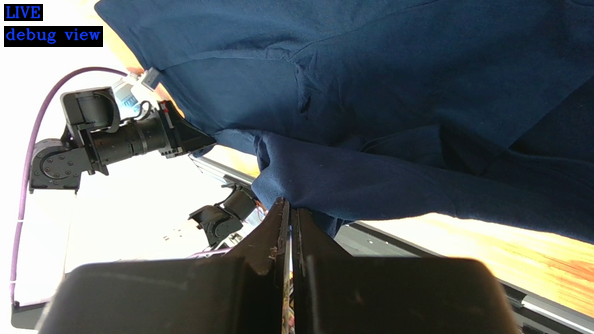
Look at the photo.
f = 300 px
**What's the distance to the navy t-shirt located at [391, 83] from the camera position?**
around 20.5 cm

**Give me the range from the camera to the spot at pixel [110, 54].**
around 69.7 cm

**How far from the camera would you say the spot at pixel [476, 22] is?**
around 14.5 cm

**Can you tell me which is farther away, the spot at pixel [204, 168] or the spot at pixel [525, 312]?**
the spot at pixel [204, 168]

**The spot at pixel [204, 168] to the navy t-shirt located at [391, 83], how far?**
around 77.5 cm

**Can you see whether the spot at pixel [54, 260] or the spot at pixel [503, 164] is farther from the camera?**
the spot at pixel [54, 260]

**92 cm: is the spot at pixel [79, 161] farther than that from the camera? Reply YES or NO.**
NO

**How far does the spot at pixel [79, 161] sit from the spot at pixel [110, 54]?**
around 38.4 cm

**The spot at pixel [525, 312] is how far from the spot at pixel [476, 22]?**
around 32.3 cm

